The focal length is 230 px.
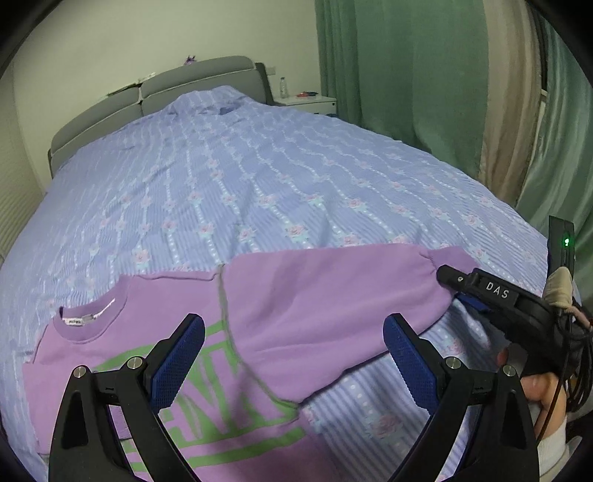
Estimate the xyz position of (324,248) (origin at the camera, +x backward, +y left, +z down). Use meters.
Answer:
(-0.250, -0.035, -0.004)

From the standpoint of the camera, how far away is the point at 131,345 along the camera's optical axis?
0.577 feet

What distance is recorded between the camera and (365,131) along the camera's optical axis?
1.848ft

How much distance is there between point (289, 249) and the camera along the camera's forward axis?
0.816ft

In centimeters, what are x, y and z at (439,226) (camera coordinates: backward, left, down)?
(-26.6, -20.1, -3.5)

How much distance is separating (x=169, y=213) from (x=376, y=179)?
344mm

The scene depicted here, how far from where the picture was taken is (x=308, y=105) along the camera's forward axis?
5.292 ft

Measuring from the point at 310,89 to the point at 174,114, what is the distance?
1.39 m

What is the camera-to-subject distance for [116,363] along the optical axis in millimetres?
163

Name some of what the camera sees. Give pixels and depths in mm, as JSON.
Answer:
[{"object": "bottle", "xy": [283, 89], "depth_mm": 1648}, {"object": "cuff", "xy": [445, 260], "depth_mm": 214}, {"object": "small lilac sweatshirt", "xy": [267, 319], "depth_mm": 195}, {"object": "grey headboard", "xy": [159, 93], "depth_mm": 1085}]

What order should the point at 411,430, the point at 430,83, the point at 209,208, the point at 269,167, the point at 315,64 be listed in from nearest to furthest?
1. the point at 411,430
2. the point at 209,208
3. the point at 269,167
4. the point at 430,83
5. the point at 315,64

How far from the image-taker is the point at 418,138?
106.8cm

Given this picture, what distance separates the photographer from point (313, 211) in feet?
0.97

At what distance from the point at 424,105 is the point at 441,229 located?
1130 millimetres

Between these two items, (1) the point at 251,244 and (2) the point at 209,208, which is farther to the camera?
(2) the point at 209,208

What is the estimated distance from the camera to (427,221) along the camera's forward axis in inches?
10.76

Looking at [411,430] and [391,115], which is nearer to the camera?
[411,430]

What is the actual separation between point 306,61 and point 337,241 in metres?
2.11
